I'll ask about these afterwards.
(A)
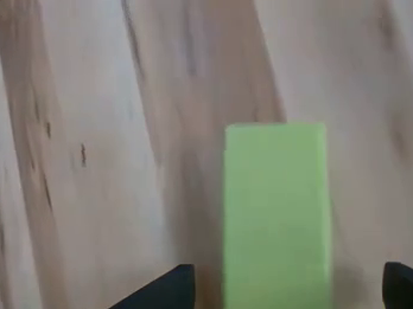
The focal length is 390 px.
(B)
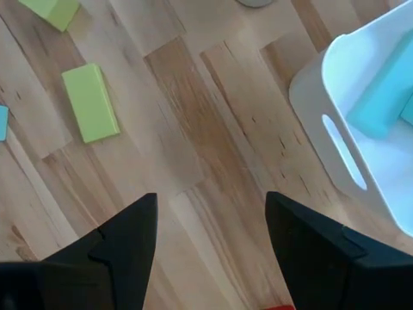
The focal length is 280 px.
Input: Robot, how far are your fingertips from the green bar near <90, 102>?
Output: roughly 6.4 inches
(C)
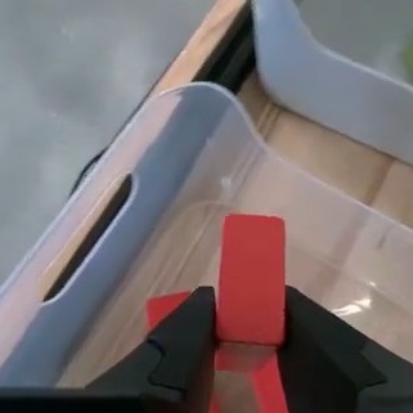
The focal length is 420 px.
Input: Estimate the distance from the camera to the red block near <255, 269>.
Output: Maybe 3.6 inches.
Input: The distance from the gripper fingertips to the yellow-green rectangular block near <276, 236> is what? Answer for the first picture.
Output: It's 0.5 inches.
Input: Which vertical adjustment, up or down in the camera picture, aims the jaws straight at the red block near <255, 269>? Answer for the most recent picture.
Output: Direction: up.
